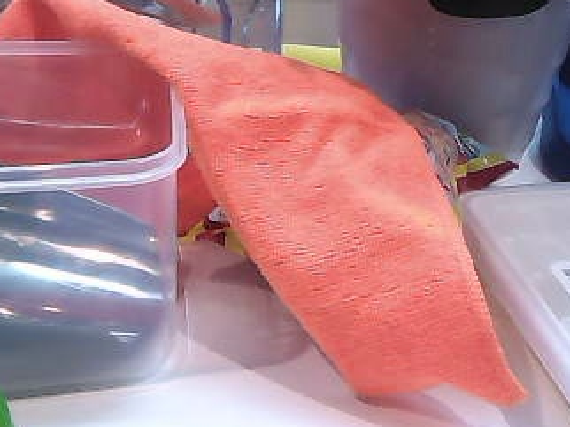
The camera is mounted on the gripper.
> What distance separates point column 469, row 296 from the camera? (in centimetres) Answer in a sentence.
The distance from the camera to point column 469, row 296 is 29.8 cm.
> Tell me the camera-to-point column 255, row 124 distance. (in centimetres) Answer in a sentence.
The camera sees point column 255, row 124 at a depth of 34.1 cm.
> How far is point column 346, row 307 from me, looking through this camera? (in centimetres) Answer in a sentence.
From where the picture was taken, point column 346, row 307 is about 31.2 cm away.
